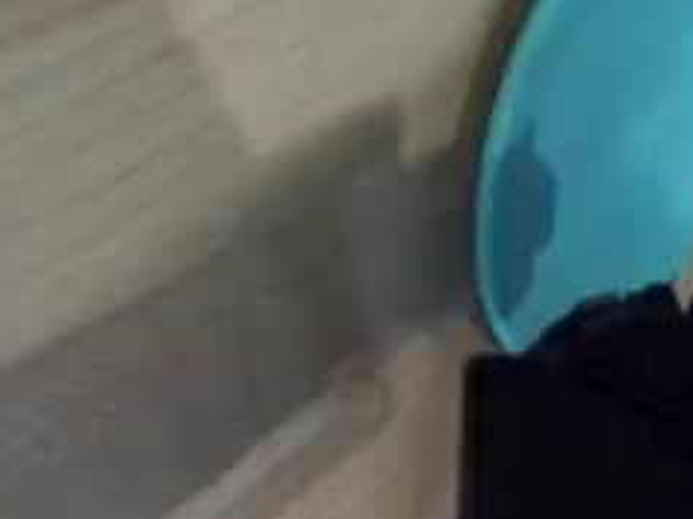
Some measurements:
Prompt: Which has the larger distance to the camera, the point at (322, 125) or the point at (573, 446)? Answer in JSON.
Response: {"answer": "point at (322, 125)"}

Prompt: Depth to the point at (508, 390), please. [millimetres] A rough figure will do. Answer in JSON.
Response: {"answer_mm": 154}

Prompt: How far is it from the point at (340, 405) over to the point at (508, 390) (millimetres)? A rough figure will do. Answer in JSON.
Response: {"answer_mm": 55}

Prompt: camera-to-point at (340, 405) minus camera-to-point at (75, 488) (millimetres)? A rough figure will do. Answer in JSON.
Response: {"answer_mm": 41}

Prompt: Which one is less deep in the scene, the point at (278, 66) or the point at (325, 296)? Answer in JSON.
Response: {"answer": "point at (278, 66)"}

